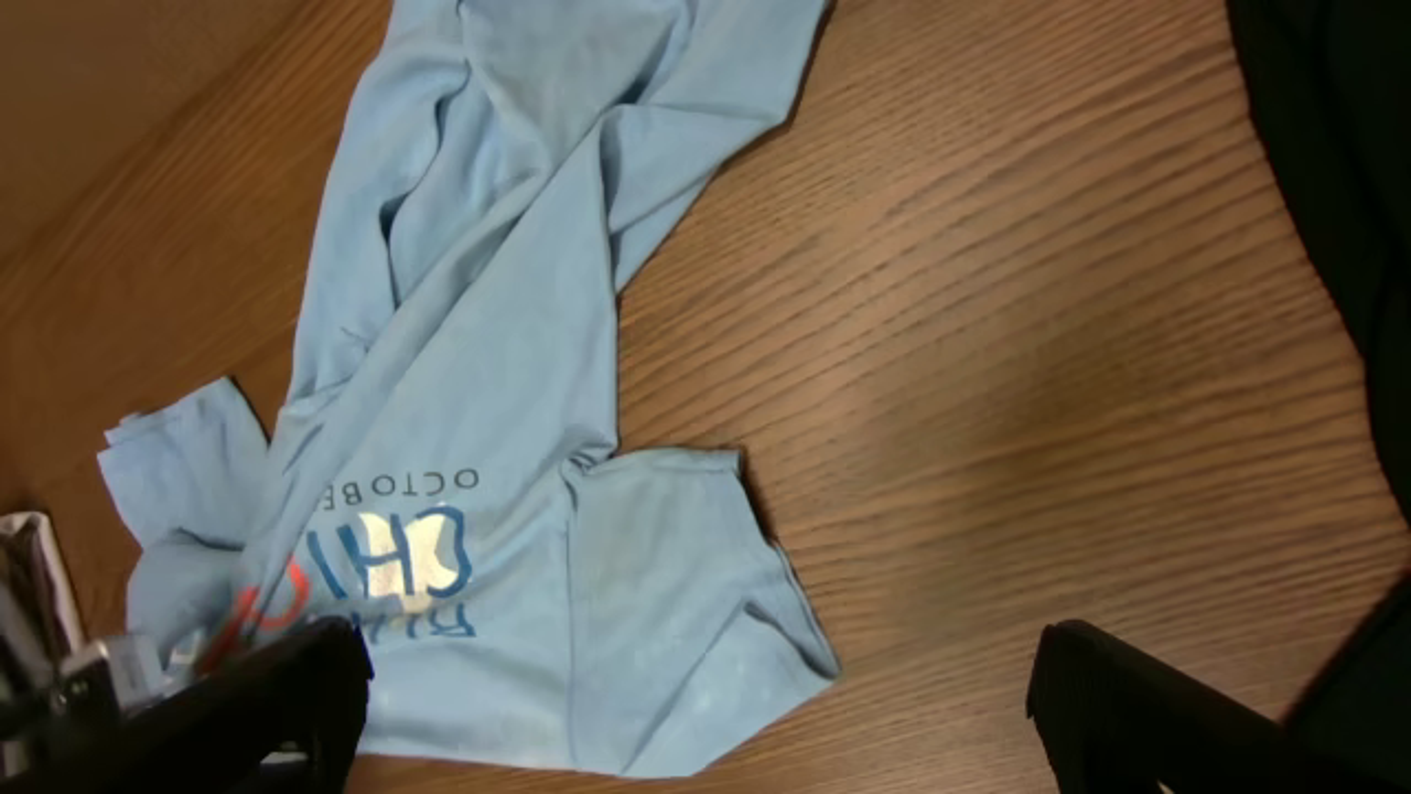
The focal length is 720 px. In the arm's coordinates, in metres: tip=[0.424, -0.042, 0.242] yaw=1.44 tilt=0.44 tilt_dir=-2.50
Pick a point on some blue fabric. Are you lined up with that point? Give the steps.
Blue fabric: pixel (561, 581)
Spot straight below the gripper: (872, 409)
Error right in the image: about -0.166 m
Error up in the image: about -0.105 m
Image right, in the arm's axes = (cos(yaw), sin(yaw)) = (cos(1.44), sin(1.44)) = (0.130, 0.991)
Image up, in the arm's axes = (-sin(yaw), cos(yaw)) = (-0.991, 0.130)
Move = error right * image right + error up * image up = -0.166 * (0.130, 0.991) + (-0.105) * (-0.991, 0.130) = (0.082, -0.178) m
Target = tip + move = (0.424, -0.042) + (0.082, -0.178) = (0.506, -0.220) m
Length of the move = sqrt(0.082^2 + (-0.178)^2) = 0.196 m
Lined up (within 0.02 m)? 0.196 >= 0.02, so no
